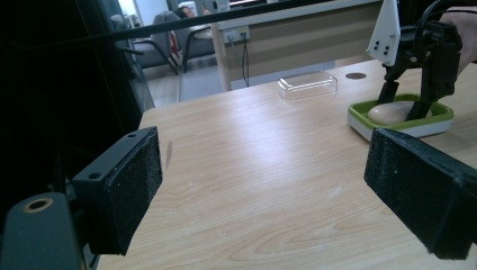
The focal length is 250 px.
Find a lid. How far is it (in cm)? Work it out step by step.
Pixel: (307, 84)
Edge pixels: (278, 90), (335, 80)
Apparent size = √((335 - 278)² + (90 - 80)²) = 58 px
Physical size ≈ 13.2 cm
Distance from the camera = focal length · physical size / apparent size = 250 · 13.2 / 58 = 56.9 cm
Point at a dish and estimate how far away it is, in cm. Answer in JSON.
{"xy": [401, 120], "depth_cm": 35.8}
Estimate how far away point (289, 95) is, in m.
0.569
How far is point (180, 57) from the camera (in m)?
3.214
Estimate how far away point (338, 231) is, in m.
0.259
